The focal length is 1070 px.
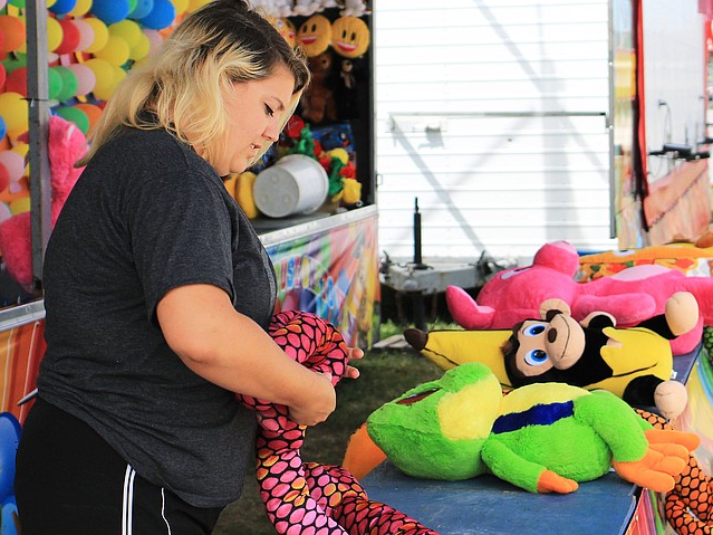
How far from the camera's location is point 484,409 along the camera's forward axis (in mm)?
2654

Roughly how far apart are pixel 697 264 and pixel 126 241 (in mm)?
3181

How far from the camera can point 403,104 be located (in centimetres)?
783

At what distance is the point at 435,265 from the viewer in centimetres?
771

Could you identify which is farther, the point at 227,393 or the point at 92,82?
the point at 92,82

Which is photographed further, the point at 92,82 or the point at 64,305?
the point at 92,82

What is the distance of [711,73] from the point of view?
60.5 ft

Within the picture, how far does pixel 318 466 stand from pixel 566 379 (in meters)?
1.31

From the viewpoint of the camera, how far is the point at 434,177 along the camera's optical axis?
308 inches

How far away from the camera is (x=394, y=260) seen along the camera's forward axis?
7910 mm

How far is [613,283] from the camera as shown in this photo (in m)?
3.94

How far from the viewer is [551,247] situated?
13.2 feet

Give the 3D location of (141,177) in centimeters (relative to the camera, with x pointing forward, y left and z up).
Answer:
(151, 30, 13)

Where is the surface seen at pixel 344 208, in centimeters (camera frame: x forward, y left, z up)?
(626, 7, 35)

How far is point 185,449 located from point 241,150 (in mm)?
467

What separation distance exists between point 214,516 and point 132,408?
0.26 m

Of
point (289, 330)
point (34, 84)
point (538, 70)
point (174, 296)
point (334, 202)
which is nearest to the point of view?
point (174, 296)

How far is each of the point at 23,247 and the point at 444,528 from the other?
1856 mm

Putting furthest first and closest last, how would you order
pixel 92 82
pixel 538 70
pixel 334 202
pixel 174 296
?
pixel 538 70 → pixel 334 202 → pixel 92 82 → pixel 174 296

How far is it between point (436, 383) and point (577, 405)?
1.19ft

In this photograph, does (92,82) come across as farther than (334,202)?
No

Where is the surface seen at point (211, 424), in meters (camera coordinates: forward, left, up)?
(1.65, 0.22, -0.24)

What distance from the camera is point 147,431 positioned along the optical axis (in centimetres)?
160
